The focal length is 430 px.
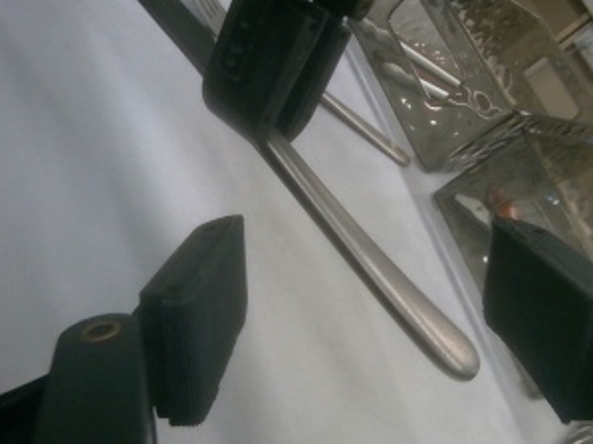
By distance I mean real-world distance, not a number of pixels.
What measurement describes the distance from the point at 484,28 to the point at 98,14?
1.239ft

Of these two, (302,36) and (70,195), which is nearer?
(302,36)

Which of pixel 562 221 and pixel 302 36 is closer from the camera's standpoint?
pixel 302 36

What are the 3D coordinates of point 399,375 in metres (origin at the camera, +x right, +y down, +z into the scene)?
(0.052, 0.077, 0.212)

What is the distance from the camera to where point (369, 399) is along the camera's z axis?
0.643 ft

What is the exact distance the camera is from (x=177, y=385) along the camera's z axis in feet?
0.231

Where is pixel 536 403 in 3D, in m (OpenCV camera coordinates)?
(0.152, 0.115, 0.262)

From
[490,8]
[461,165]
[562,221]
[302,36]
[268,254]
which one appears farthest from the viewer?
[490,8]

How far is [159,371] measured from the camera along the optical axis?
0.232 ft

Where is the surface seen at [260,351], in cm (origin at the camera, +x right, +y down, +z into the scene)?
(-1.4, 5.3, 17.8)

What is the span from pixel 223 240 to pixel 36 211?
104 mm

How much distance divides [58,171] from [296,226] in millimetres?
106

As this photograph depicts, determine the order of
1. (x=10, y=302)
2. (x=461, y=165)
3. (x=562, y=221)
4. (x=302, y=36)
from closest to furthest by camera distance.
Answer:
(x=302, y=36)
(x=10, y=302)
(x=562, y=221)
(x=461, y=165)

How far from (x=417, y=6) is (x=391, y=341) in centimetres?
23.1

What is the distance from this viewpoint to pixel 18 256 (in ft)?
0.482

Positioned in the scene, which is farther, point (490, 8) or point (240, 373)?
point (490, 8)

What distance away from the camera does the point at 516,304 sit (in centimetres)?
8.7

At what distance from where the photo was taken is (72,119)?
17.9cm

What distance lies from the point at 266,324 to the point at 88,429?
5.39 inches

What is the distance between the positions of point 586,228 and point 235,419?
440 millimetres

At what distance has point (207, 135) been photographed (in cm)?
21.4

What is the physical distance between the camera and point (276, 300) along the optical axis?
193 mm

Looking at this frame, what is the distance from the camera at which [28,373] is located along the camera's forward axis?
134mm
